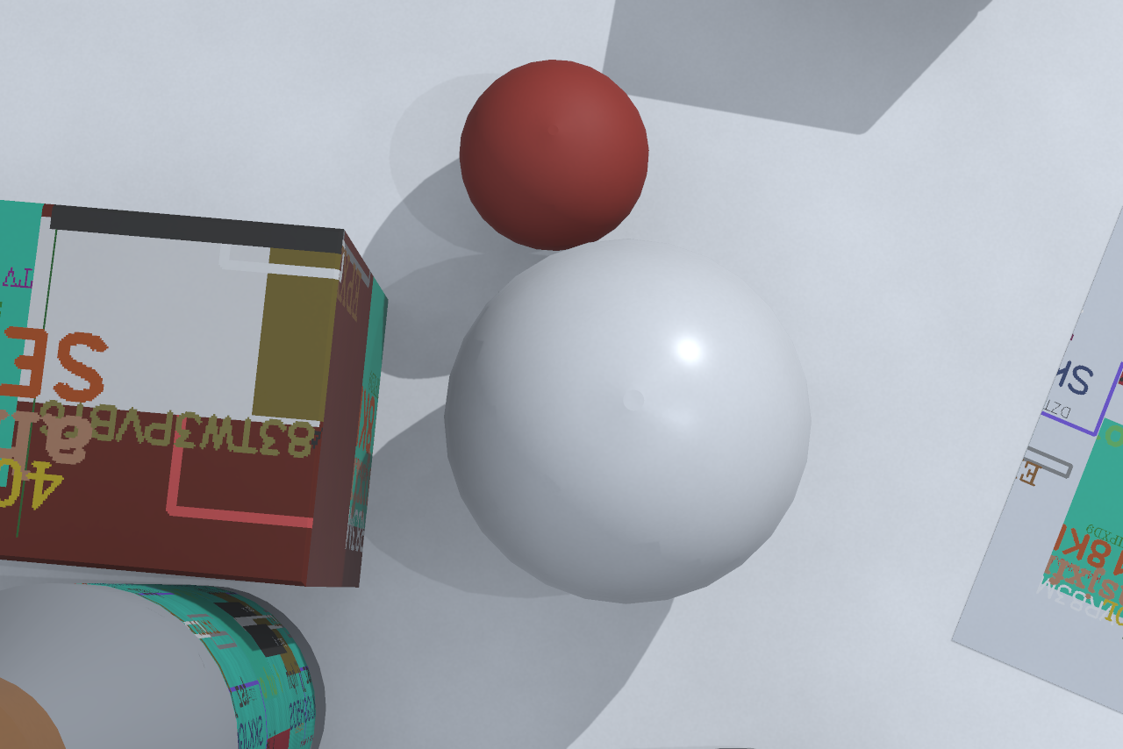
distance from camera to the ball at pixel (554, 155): 13.1 in
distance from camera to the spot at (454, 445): 12.4 in
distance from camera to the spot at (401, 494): 14.3 in
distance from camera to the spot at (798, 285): 14.5 in
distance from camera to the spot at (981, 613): 14.1 in
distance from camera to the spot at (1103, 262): 14.5 in
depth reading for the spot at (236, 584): 14.2 in
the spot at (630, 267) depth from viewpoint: 12.1 in
